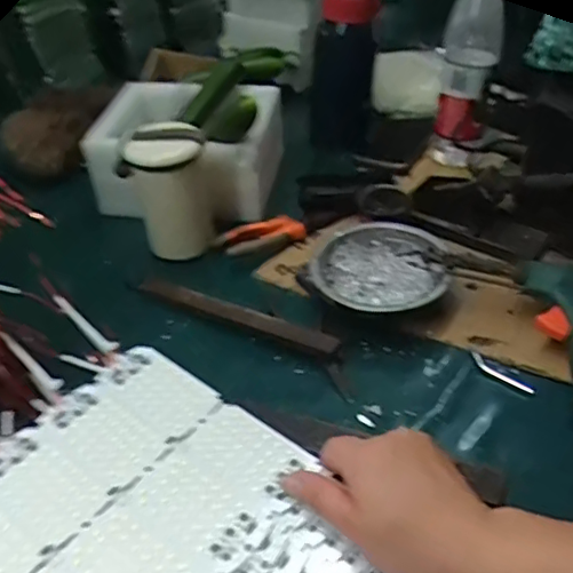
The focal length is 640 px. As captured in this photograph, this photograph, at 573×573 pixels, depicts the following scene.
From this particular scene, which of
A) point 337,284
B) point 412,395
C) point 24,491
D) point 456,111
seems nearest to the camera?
point 24,491

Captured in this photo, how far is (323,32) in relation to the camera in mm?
747

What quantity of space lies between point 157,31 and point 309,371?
661 millimetres

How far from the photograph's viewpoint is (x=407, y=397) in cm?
52.3

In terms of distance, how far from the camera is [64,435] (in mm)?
445

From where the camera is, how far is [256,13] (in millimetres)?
894

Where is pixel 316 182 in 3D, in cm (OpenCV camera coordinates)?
(3.6, -12.5, 77.3)

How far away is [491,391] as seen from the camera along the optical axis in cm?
52.5

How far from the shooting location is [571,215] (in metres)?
0.649

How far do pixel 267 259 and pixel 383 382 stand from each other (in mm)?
200

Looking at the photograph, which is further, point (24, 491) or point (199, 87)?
point (199, 87)

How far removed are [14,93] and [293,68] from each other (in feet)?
1.218

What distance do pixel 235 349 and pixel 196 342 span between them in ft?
0.124

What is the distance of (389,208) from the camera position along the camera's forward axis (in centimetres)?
65.6

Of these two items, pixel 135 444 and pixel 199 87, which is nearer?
pixel 135 444

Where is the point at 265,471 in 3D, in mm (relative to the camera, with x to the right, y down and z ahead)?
(-13, 122, 424)

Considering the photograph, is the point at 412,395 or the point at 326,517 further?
the point at 412,395

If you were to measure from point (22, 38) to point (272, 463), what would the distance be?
25.53 inches

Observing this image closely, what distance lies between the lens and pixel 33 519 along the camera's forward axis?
15.66 inches

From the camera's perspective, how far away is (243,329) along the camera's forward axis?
1.893 feet

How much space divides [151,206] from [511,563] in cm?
44.9

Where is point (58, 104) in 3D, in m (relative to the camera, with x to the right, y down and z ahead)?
(-0.276, -0.221, 0.791)

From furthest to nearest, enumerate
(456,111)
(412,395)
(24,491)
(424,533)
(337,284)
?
1. (456,111)
2. (337,284)
3. (412,395)
4. (24,491)
5. (424,533)
